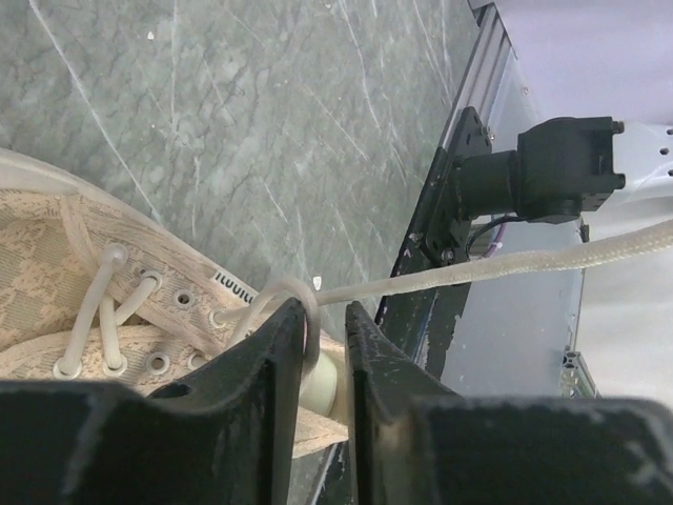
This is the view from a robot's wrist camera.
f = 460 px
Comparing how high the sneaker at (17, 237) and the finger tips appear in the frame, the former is higher.
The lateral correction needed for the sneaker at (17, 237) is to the left.
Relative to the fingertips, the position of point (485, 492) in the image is lower.
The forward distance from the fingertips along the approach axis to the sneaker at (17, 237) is 25 mm.
